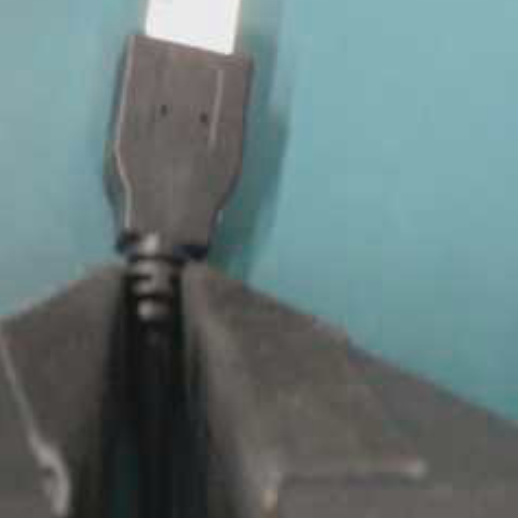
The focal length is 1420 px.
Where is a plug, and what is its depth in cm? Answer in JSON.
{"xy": [184, 75], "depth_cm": 16.3}
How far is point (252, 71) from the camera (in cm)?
16.4
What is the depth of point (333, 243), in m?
0.15
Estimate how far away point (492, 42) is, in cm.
15.9
